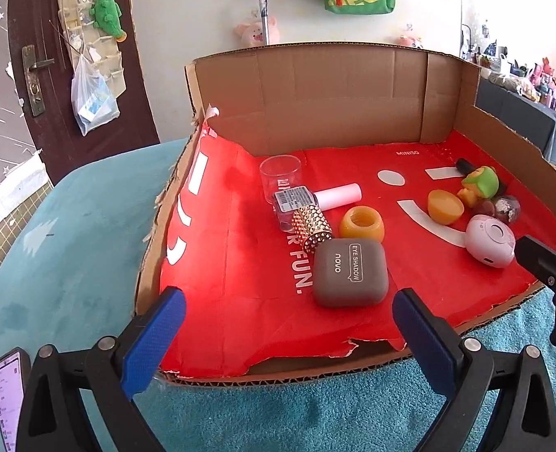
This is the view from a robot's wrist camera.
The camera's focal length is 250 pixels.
Q: The point at (x=289, y=391) or the point at (x=355, y=168): which one is farther away from the camera?
A: point at (x=355, y=168)
Q: The point at (x=261, y=133) or the point at (x=112, y=342): which one is farther away from the camera?
A: point at (x=261, y=133)
Q: The point at (x=249, y=136) or the point at (x=96, y=339): which one is farther away from the camera?
A: point at (x=249, y=136)
Q: Based on this photo, what's the distance between the point at (x=496, y=263) and the point at (x=96, y=339)? Answer in millimetres. A rough figure will do. Just the number.
A: 322
Q: the depth at the point at (x=496, y=263)? Answer in millimetres. A rough figure will do. Just the number.
A: 144
Q: For the log: distance between the point at (x=289, y=391) and the point at (x=249, y=136)? Answer in millimetres. A rough figure will do. Just the number.
A: 266
